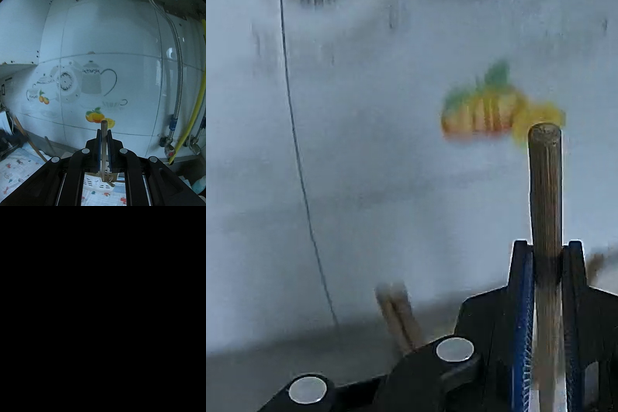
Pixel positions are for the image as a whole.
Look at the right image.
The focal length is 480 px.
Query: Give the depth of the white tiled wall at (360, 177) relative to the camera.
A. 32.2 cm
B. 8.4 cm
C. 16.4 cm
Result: A. 32.2 cm
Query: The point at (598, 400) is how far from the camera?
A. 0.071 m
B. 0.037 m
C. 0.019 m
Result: A. 0.071 m
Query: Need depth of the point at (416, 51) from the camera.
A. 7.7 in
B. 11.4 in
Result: B. 11.4 in
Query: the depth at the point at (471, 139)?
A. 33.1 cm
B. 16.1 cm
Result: A. 33.1 cm
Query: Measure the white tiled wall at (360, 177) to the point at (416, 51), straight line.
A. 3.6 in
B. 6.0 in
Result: A. 3.6 in
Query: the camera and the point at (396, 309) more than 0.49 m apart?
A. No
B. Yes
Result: A. No
